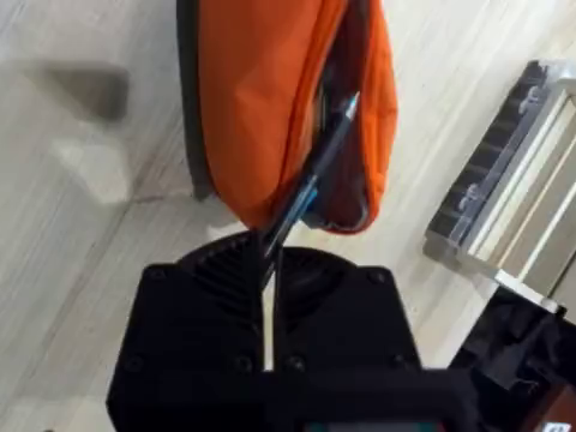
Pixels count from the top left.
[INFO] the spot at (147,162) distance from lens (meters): 0.267
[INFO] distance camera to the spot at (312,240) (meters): 0.361
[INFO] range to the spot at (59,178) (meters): 0.243
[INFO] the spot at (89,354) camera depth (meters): 0.291
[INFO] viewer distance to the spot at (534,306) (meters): 2.471
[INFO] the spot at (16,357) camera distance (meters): 0.265
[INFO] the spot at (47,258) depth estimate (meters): 0.255
